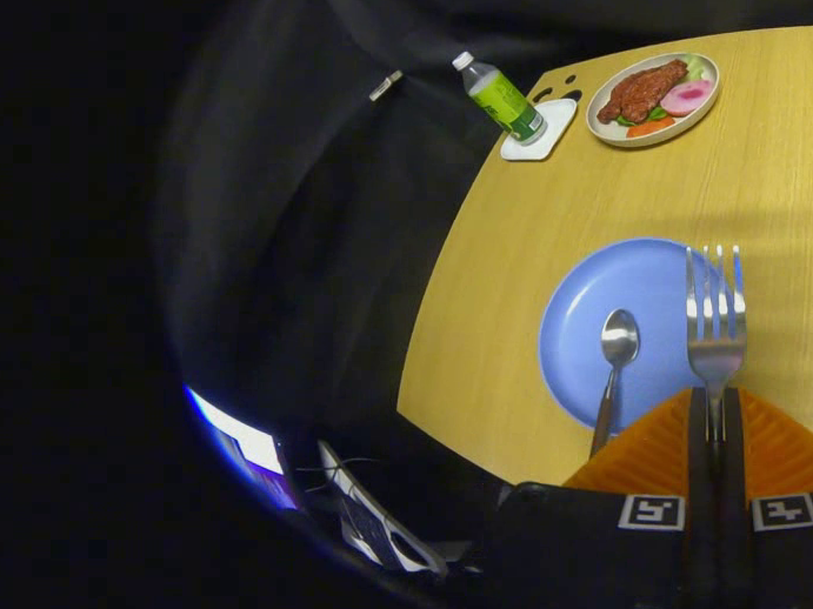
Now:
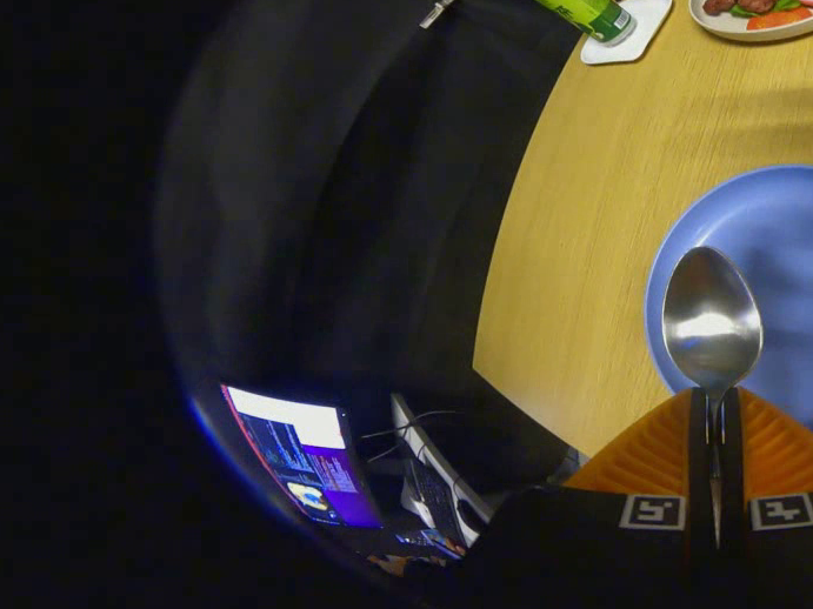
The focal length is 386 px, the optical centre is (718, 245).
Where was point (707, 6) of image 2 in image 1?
[600, 115]
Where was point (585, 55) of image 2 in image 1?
[504, 152]
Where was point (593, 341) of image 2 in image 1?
[499, 381]
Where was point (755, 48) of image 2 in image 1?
[631, 152]
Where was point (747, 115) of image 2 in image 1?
[618, 205]
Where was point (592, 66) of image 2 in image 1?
[509, 161]
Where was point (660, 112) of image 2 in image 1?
[557, 202]
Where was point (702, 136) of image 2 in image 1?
[585, 222]
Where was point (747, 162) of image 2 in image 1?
[615, 240]
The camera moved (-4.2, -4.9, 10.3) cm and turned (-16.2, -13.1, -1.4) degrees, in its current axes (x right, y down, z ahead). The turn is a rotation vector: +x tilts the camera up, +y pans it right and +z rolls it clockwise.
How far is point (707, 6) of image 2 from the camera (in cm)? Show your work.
Match in image 1: (600, 115)
Lens distortion: too large to triangulate
Depth ≈ 36.5 cm
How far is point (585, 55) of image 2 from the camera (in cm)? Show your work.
Match in image 1: (504, 152)
Lens distortion: too large to triangulate
Depth ≈ 47.9 cm
